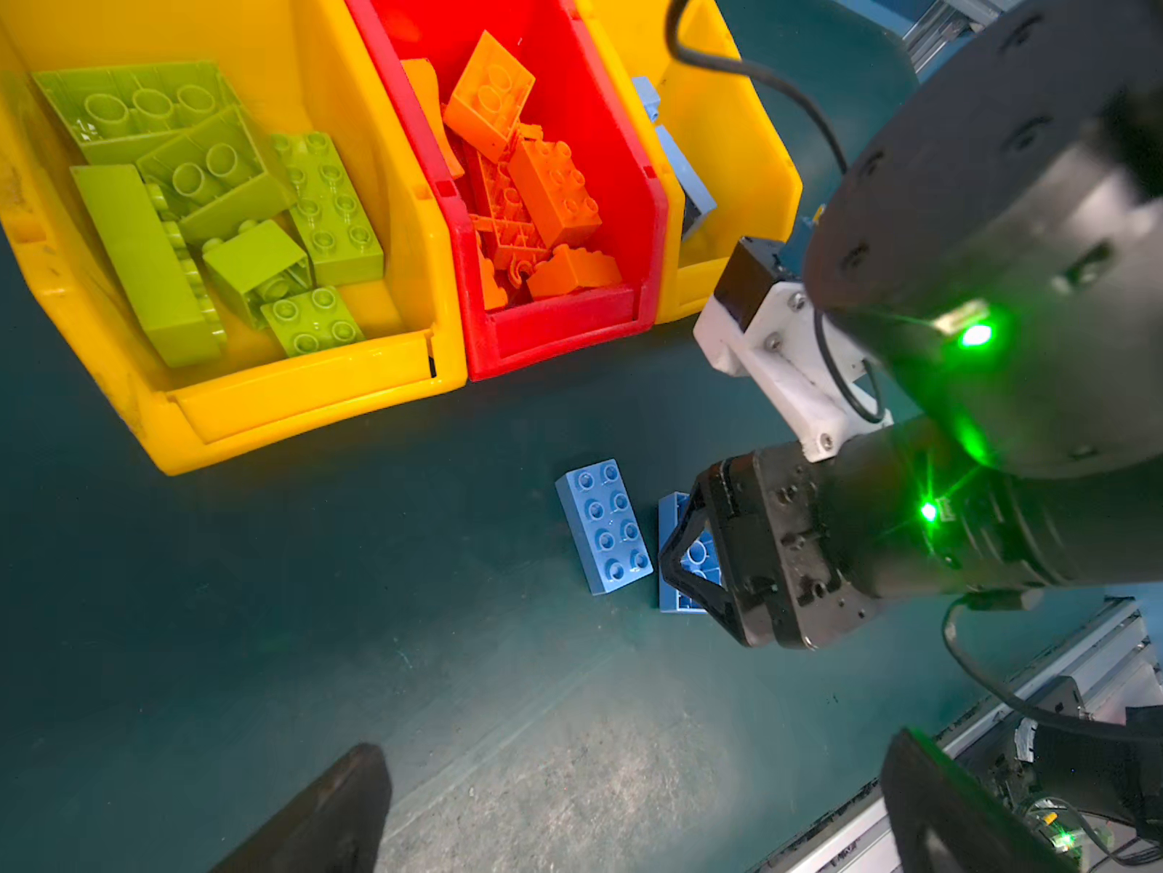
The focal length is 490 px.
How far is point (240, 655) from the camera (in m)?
0.19
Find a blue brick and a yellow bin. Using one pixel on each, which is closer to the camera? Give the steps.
Blue brick: pixel (591, 489), depth ≈ 26.2 cm
Yellow bin: pixel (198, 413), depth ≈ 17.3 cm
Depths: 17.3 < 26.2
Answer: yellow bin
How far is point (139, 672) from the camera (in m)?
0.18
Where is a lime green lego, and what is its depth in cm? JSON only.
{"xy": [174, 311], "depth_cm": 18.3}
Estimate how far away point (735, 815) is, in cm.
27.8
